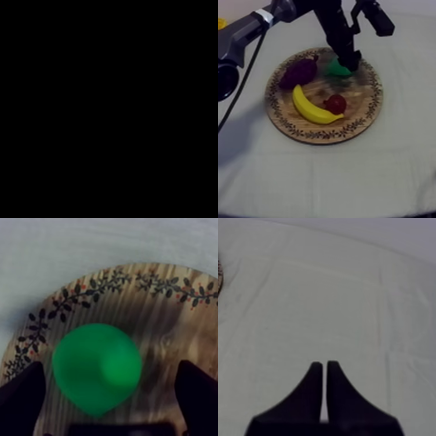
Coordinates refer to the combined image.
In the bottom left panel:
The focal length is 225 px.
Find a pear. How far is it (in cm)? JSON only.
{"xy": [96, 367], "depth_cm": 16.0}
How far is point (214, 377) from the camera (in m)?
0.212
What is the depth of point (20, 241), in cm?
21.3
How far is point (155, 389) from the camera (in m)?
0.215
